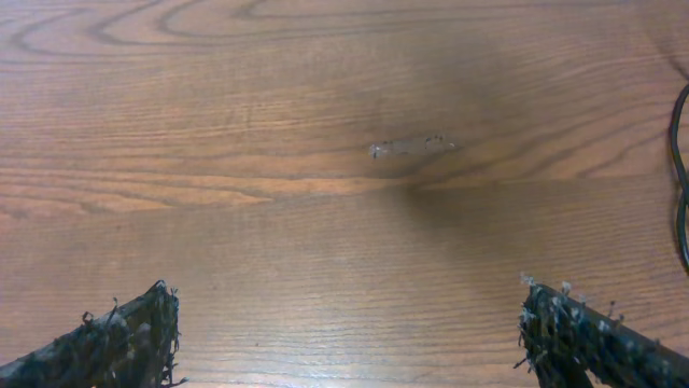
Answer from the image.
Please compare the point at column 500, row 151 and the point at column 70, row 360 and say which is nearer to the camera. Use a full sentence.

Of the point at column 500, row 151 and the point at column 70, row 360, the shallower in depth is the point at column 70, row 360.

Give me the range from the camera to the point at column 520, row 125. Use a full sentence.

The point at column 520, row 125 is at a depth of 33.7cm.

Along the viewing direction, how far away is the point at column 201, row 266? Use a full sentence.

Measured from the camera, the point at column 201, row 266 is 32.9cm away.

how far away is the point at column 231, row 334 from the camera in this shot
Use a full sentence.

The z-distance from the camera to the point at column 231, row 334 is 30.6cm.

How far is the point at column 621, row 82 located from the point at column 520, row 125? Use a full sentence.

The Euclidean distance from the point at column 621, row 82 to the point at column 520, row 125 measures 11.0cm.

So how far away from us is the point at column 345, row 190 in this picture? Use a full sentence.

The range from the camera to the point at column 345, row 190 is 33.7cm.

